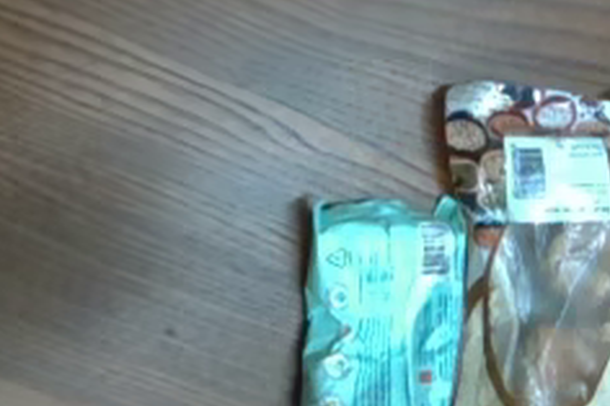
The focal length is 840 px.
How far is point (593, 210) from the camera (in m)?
0.384
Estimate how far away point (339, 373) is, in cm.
37.7
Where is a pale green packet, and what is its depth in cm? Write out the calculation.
Pixel: (389, 249)
Edge pixels: (309, 327), (459, 334)
Size in pixels = sqrt((459 - 309)^2 + (334 - 327)^2) = 150 px
Physical size: about 6.9 cm
Distance = focal length * physical size / size in pixels = 840 * 6.9 / 150 = 38.6 cm
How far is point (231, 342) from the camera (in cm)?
39.5
